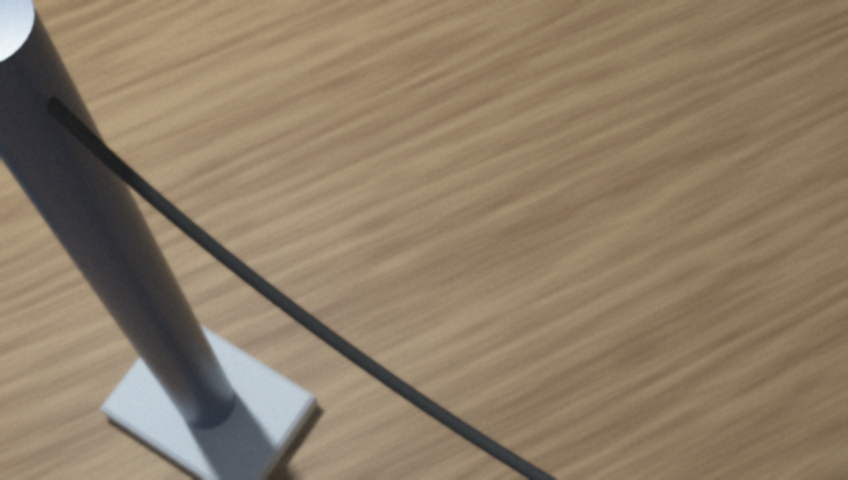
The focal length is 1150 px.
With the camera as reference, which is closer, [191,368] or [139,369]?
[191,368]

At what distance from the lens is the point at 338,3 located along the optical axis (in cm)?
66.2

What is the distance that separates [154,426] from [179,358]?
100 millimetres

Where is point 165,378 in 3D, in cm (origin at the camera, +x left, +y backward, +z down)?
(10.6, -47.2, 5.7)

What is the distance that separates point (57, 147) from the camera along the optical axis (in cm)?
30.5

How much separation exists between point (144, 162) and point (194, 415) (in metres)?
0.16

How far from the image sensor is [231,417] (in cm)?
54.3

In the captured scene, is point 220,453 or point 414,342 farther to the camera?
point 414,342

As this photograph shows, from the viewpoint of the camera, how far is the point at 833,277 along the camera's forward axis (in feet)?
1.92

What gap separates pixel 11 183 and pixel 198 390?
198 mm

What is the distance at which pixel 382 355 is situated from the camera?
0.57 metres

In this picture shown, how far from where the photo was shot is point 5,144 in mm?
298

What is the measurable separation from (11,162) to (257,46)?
0.35 m

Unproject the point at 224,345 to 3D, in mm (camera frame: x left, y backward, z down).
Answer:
(97, -558, 51)

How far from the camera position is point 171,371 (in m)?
0.46

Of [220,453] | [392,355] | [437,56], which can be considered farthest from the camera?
[437,56]

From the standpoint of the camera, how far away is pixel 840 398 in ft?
1.83

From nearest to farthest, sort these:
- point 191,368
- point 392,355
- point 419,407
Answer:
point 419,407, point 191,368, point 392,355

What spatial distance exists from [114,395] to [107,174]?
23.9cm

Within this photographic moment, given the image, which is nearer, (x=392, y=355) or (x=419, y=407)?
(x=419, y=407)

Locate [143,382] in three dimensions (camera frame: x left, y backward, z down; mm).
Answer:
(134, -550, 68)

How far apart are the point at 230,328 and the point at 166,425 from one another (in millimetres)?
61

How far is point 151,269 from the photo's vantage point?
390 millimetres
